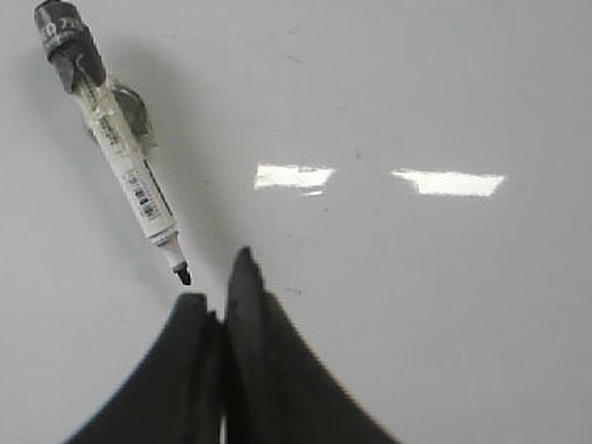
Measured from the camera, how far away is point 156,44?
354 millimetres

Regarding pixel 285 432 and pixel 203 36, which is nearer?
pixel 285 432

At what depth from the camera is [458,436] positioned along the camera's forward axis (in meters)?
0.366

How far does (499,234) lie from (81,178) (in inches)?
7.73

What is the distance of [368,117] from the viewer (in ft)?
1.198

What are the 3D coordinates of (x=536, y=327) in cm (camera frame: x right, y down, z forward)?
(11.0, 4.8, 37.0)

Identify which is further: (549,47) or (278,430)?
(549,47)

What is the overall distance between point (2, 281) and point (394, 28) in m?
0.218

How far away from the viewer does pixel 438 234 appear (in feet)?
1.204

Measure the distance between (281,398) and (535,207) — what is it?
312 millimetres

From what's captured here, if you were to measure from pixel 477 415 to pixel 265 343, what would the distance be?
29.3 cm

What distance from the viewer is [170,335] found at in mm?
96

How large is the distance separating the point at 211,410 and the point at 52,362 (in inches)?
11.09

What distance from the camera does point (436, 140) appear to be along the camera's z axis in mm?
368

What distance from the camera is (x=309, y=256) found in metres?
0.360

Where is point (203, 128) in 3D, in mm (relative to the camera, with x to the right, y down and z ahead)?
(-43, -44, 357)

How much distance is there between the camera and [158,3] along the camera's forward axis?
13.96 inches

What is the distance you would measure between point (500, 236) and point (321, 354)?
0.329 ft

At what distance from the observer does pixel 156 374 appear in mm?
86

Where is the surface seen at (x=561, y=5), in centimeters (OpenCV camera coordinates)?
(12.6, -10.4, 37.6)

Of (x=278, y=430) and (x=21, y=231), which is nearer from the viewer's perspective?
(x=278, y=430)
